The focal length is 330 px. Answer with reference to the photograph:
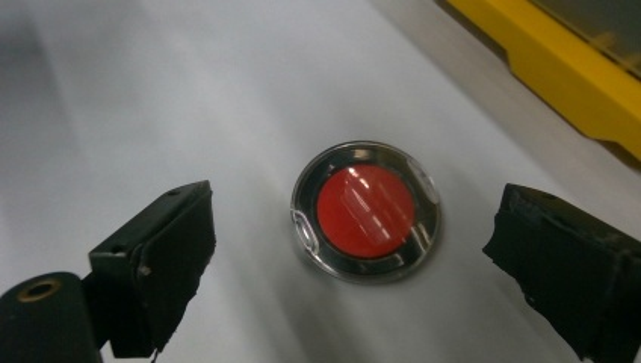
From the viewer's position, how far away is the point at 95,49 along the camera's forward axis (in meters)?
0.191

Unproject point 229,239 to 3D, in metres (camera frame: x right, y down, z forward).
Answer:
(-0.039, 0.025, 0.141)

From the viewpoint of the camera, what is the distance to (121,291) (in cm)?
6.1

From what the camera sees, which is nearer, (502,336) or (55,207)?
(502,336)

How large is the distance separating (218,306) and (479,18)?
18.6cm

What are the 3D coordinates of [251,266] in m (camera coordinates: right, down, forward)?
(-0.028, 0.036, 0.136)

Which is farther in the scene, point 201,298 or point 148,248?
point 201,298

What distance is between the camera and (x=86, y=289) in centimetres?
6.2

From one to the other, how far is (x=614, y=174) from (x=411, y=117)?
3.63 inches

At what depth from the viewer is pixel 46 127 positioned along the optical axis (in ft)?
0.557

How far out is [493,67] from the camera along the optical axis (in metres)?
0.173

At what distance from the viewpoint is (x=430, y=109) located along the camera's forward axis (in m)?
0.164

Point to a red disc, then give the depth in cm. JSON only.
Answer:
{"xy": [365, 209], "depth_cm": 13.6}

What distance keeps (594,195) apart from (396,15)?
0.448 ft

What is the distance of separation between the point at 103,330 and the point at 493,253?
96 mm

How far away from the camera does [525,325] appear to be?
0.123 metres

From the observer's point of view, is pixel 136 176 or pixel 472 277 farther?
pixel 136 176

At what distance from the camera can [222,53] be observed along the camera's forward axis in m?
0.185
